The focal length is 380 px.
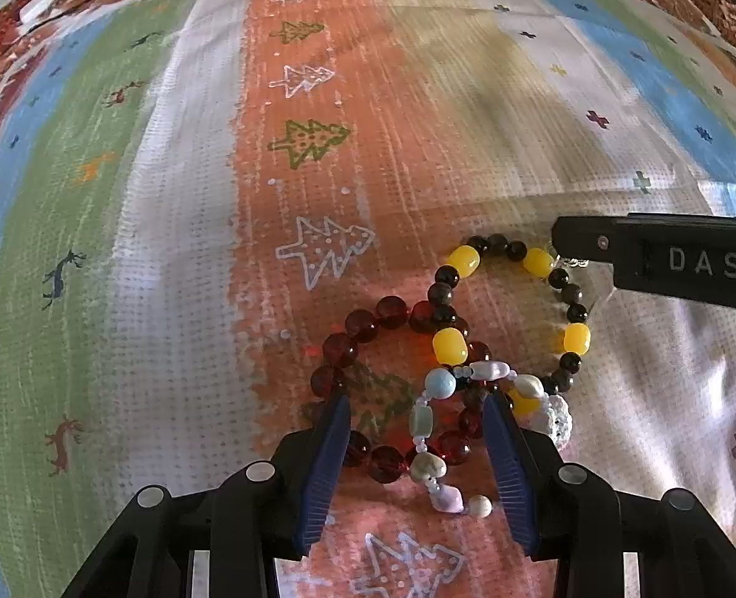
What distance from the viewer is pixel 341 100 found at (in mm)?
203

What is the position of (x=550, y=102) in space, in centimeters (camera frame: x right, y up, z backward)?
(11.7, 13.3, -20.9)

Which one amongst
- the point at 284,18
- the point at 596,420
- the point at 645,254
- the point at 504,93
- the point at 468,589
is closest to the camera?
the point at 645,254

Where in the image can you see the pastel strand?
(427, 427)

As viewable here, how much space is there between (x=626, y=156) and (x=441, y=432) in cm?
20.8

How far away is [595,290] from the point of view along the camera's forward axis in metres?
0.158

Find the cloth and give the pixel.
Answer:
[173,296]

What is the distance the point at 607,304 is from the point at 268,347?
0.502 ft

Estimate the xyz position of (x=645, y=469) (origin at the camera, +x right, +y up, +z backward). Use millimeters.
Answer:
(121, -76, -124)

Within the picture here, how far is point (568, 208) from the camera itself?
17.4cm

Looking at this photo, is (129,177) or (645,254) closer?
(645,254)

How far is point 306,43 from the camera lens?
23.1 cm

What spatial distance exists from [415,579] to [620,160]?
9.90 inches

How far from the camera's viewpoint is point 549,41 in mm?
249

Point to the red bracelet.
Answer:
[360, 327]

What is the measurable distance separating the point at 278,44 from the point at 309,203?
0.522 ft

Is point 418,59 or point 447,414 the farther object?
point 418,59

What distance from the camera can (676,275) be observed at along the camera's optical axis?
0.232 feet

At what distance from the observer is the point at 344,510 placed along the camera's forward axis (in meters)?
0.121

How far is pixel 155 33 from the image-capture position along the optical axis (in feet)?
0.816
